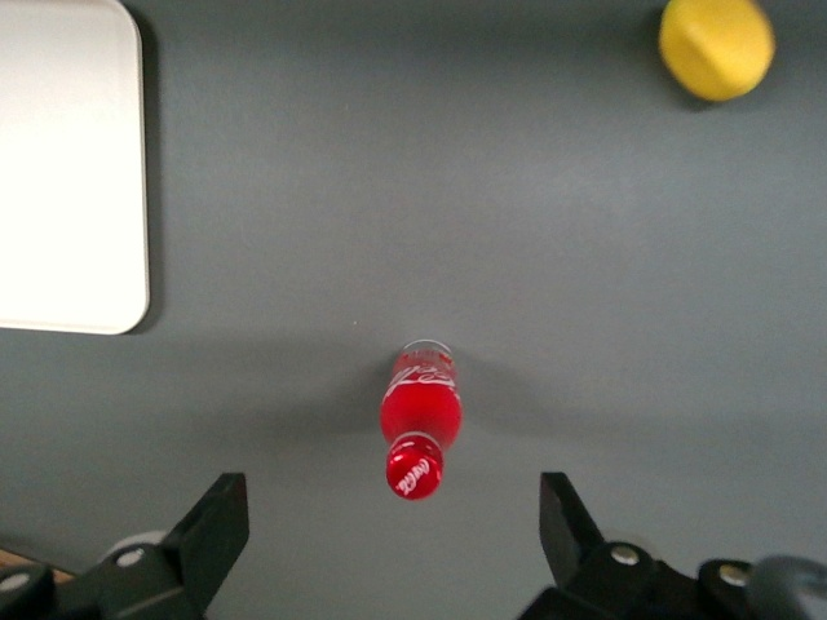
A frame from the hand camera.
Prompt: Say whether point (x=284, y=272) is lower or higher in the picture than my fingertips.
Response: higher

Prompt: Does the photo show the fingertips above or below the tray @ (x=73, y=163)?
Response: below

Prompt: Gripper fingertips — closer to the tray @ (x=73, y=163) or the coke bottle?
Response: coke bottle

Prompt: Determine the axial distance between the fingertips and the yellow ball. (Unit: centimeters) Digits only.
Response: 20.6

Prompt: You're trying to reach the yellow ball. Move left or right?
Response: right

